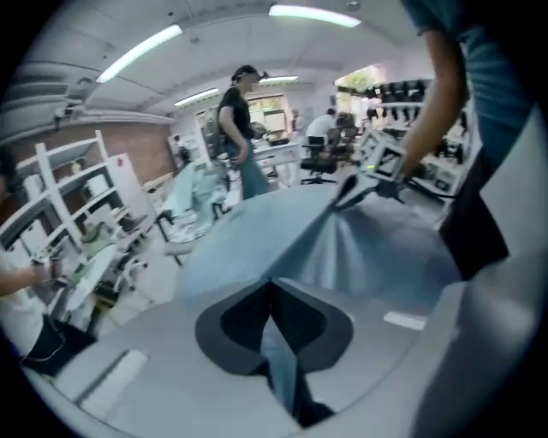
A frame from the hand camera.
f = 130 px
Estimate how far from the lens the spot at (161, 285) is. 0.992 m
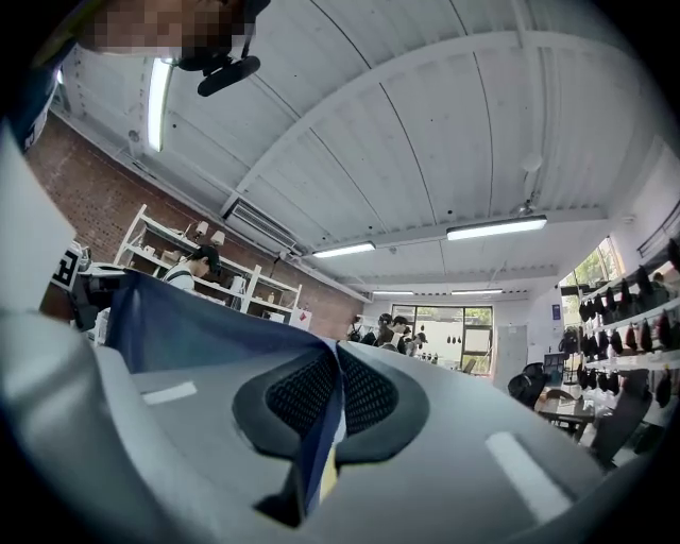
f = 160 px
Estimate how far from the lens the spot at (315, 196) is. 2.068 m
